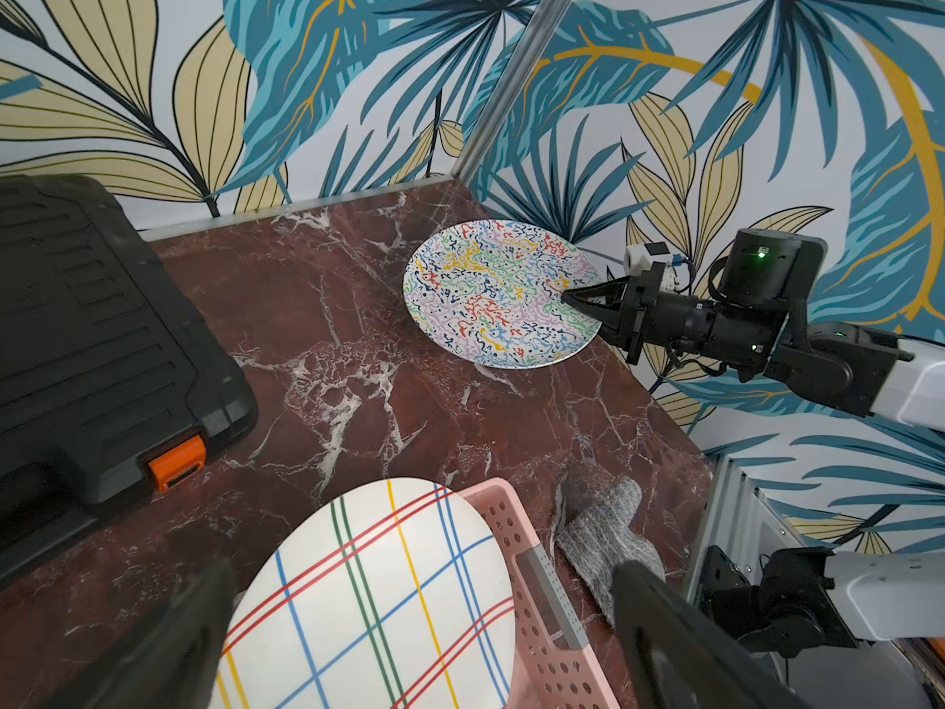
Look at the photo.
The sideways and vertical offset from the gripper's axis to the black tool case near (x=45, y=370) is 26 cm to the left and 4 cm down.
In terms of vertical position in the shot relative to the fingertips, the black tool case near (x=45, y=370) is further up.
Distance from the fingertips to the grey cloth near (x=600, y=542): 43 cm.
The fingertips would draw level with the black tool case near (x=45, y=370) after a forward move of 18 cm.
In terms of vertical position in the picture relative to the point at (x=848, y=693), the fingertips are further up.
